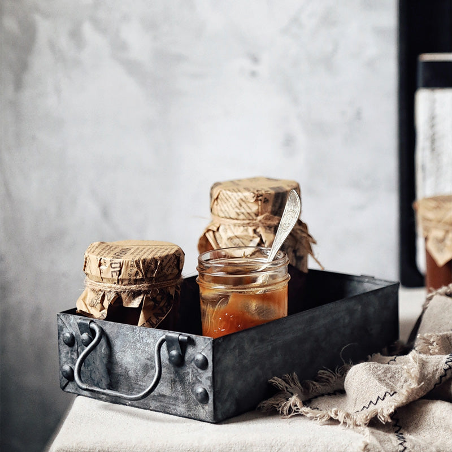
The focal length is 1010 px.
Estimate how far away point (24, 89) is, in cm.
118.7
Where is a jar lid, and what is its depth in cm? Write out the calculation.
Location: (133, 261)
Endpoints: (84, 263), (182, 261)
Apparent size = √((182 − 84)² + (263 − 261)²) = 98 px
Physical size ≈ 7.8 cm
Distance from the camera = focal length × physical size / apparent size = 1010 × 7.8 / 98 = 80.4 cm
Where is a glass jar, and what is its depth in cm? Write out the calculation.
Location: (240, 288)
Endpoints: (201, 309), (288, 262)
Apparent size = √((288 − 201)² + (309 − 262)²) = 99 px
Physical size ≈ 7.8 cm
Distance from the camera = focal length × physical size / apparent size = 1010 × 7.8 / 99 = 79.6 cm
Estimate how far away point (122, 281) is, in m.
0.796
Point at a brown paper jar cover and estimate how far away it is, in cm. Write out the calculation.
Location: (254, 217)
Endpoints: (210, 204), (315, 241)
Apparent size = √((315 − 210)² + (241 − 204)²) = 111 px
Physical size ≈ 9.8 cm
Distance from the camera = focal length × physical size / apparent size = 1010 × 9.8 / 111 = 89.2 cm
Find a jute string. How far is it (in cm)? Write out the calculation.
Location: (129, 286)
Endpoints: (86, 286), (179, 283)
Apparent size = √((179 − 86)² + (286 − 283)²) = 93 px
Physical size ≈ 7.4 cm
Distance from the camera = focal length × physical size / apparent size = 1010 × 7.4 / 93 = 80.4 cm
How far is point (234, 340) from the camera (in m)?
0.757
